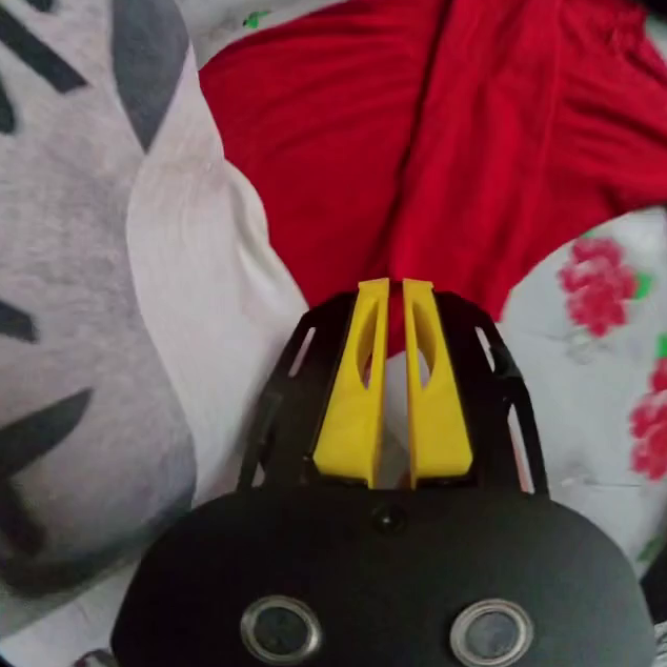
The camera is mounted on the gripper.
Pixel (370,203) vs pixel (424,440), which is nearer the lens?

Pixel (424,440).

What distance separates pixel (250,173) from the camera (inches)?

8.3 in.

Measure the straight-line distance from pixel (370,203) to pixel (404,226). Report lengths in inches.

1.2 in.

